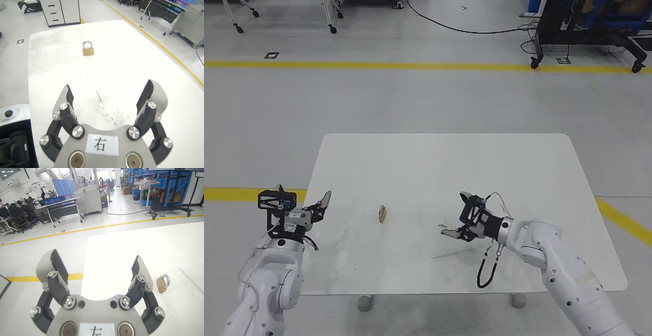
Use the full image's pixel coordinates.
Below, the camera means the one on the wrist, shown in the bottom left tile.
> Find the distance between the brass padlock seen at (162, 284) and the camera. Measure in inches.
9.3 inches
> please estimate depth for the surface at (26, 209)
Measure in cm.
324.1 centimetres
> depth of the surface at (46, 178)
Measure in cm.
463.9 centimetres
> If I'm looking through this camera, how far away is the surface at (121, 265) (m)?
0.335 metres
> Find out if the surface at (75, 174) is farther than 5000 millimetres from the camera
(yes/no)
no
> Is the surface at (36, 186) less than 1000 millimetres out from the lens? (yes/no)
no
